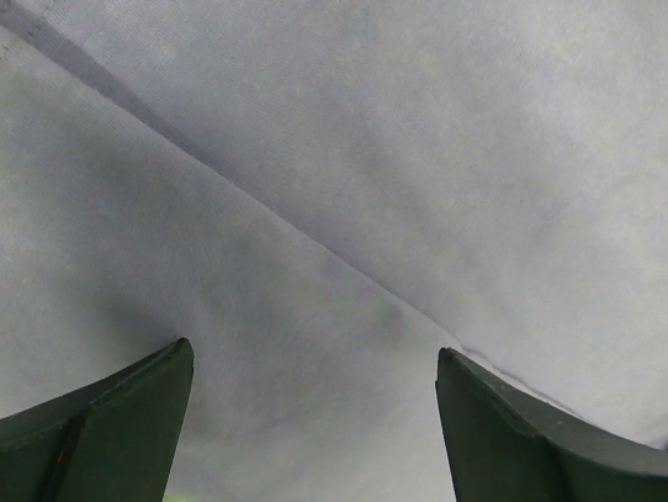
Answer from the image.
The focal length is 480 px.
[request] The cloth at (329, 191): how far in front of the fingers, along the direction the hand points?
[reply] 4.3 cm.
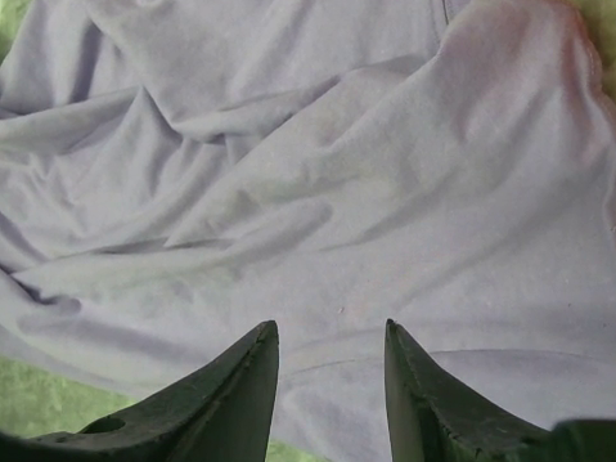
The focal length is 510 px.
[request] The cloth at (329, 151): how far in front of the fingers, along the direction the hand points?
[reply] 7.9 cm.
